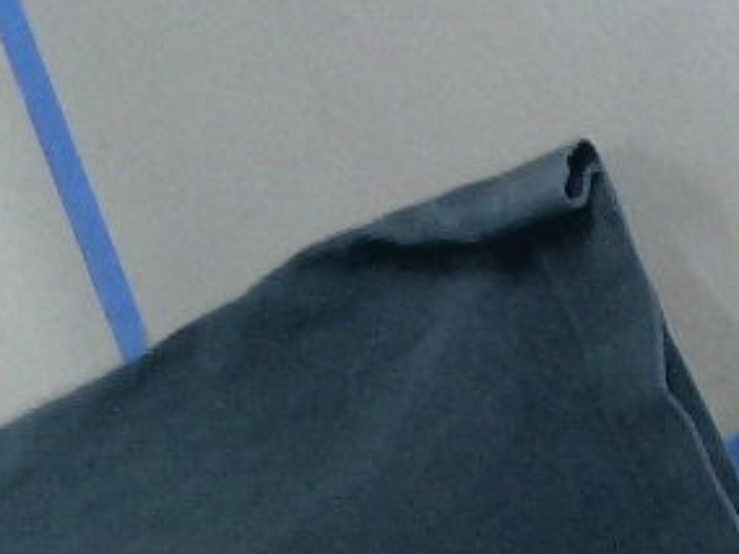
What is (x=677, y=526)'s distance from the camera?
26.6 centimetres

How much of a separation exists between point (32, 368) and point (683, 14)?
0.199 metres

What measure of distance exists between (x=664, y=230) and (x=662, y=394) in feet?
0.134

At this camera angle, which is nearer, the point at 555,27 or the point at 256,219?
the point at 555,27

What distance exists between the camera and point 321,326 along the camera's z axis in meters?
0.301

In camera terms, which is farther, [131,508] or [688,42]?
[131,508]

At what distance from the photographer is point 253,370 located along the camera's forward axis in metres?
0.308

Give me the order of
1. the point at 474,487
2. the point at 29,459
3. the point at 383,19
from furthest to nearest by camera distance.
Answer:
1. the point at 29,459
2. the point at 383,19
3. the point at 474,487

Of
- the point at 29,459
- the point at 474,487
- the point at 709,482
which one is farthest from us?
the point at 29,459

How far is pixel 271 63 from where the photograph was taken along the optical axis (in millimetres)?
326

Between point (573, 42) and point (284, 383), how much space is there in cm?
11.0

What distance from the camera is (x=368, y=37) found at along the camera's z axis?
31.6cm

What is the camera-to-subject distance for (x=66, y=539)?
331 mm

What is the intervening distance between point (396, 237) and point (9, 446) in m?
0.126

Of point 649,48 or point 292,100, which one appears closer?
point 649,48

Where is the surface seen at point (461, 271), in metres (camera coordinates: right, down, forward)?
(0.022, -0.001, 0.291)

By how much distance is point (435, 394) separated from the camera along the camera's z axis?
286 millimetres

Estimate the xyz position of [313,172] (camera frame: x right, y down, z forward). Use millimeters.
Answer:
(-14, -27, 319)

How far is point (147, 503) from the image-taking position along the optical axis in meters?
0.322

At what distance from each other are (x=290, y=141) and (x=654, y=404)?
119mm

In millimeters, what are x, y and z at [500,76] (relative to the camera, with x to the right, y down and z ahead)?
(33, -49, 302)

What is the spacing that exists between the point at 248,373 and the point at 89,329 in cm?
5.7

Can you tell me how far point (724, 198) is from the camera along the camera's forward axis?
279 mm
